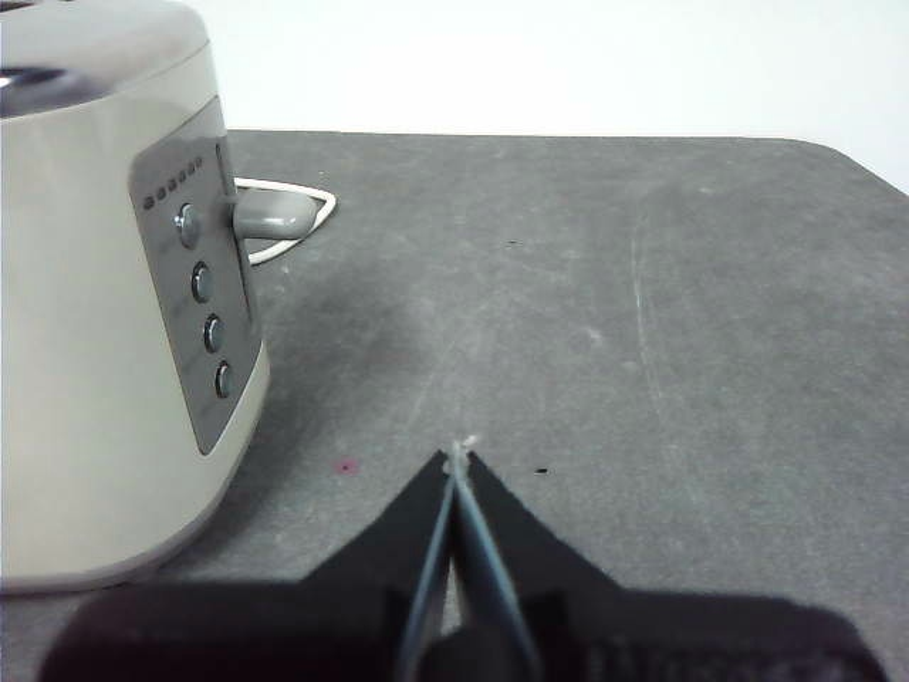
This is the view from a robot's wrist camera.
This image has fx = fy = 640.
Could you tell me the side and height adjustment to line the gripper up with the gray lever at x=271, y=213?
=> Left: 7.5 centimetres; up: 2.8 centimetres.
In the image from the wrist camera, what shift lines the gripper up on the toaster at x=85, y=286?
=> Left: 10.1 centimetres; up: 2.4 centimetres.
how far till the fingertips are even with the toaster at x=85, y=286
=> Approximately 5.0 centimetres.
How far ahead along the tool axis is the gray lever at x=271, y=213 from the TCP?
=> Approximately 13.5 centimetres.
